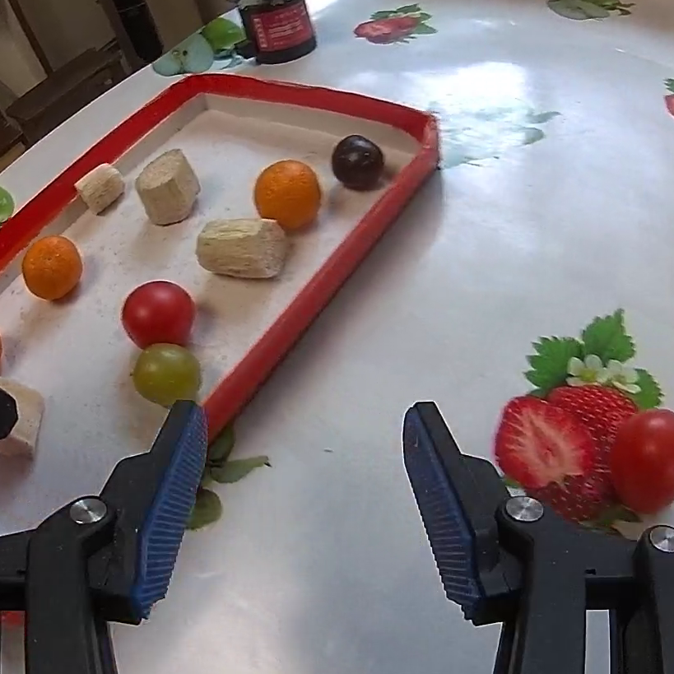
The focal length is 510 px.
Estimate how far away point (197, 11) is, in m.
1.863
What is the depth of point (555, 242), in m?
0.213
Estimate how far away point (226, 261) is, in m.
0.228
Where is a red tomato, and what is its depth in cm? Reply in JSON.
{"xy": [651, 445], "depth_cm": 12.3}
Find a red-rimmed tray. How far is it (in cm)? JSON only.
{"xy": [230, 123], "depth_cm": 34.2}
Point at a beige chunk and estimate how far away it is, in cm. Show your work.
Location: (248, 245)
Opposite edges: (197, 248), (287, 248)
Apparent size = 287 - 197 = 90 px
Physical size ≈ 4.2 cm
Depth = focal length × physical size / apparent size = 510 × 4.2 / 90 = 23.8 cm
